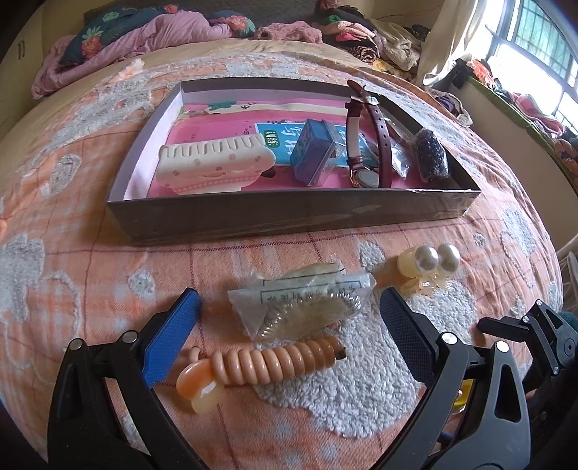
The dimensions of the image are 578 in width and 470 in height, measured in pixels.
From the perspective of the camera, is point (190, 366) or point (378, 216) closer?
point (190, 366)

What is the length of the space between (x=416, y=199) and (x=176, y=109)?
271 millimetres

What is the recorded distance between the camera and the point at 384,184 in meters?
0.158

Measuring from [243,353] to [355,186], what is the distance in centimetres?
14.5

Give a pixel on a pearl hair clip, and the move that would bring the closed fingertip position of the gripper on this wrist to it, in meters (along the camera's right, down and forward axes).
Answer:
(429, 267), offset (0.089, -0.011, -0.012)

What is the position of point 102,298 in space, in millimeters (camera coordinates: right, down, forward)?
(-110, 40, 93)

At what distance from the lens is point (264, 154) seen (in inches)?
5.15

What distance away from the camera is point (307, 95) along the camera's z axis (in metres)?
0.273

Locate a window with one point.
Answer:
(534, 47)

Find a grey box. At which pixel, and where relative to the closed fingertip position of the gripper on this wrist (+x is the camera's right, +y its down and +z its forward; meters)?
(252, 216), offset (-0.019, -0.042, -0.009)

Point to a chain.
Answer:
(303, 300)

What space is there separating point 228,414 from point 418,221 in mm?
196

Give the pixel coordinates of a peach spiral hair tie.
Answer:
(267,361)

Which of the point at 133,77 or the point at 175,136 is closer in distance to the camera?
the point at 175,136

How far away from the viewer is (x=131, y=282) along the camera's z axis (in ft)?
0.341

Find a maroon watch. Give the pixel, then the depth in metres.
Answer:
(382,144), 0.147 metres

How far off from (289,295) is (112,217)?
139 mm

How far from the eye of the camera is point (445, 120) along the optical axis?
1.299ft

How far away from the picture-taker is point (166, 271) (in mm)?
114

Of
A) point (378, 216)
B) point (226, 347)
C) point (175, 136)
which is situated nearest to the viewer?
point (226, 347)

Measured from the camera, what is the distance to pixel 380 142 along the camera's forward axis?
0.147 metres

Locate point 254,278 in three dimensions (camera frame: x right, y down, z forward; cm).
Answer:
(-1.7, 2.4, 10.8)

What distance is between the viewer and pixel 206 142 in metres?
0.128
